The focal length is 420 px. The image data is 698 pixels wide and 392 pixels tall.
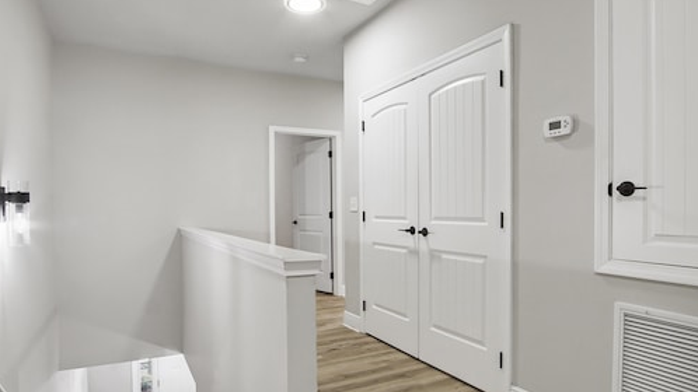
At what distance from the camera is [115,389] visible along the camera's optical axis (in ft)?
21.3

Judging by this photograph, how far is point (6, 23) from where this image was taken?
226cm

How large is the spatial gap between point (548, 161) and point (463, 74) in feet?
2.66

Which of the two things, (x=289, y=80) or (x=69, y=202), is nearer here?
(x=69, y=202)

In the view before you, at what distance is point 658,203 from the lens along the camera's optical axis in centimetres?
165

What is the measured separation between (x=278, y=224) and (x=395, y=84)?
3832 mm

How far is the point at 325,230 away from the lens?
5.51 m

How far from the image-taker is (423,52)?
289 cm

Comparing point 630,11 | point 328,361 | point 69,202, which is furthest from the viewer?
point 69,202

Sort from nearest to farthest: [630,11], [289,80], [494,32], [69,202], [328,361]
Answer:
[630,11]
[494,32]
[328,361]
[69,202]
[289,80]

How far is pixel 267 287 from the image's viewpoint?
176 centimetres

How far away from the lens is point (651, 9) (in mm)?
1657

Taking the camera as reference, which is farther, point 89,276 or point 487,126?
point 89,276

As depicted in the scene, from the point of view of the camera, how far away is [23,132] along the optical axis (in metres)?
2.68

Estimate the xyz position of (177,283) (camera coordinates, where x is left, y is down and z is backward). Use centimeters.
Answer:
(180, 92, -437)

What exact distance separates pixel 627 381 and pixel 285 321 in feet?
4.68

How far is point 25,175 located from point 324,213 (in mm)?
3324

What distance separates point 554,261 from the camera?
6.64ft

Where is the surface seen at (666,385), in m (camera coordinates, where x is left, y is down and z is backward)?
(-1.22, 0.73, -1.62)

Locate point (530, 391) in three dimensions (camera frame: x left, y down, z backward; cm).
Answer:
(-92, 99, -213)

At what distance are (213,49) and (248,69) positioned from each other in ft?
2.07

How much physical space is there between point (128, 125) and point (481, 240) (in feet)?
11.8

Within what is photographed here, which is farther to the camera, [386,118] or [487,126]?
[386,118]
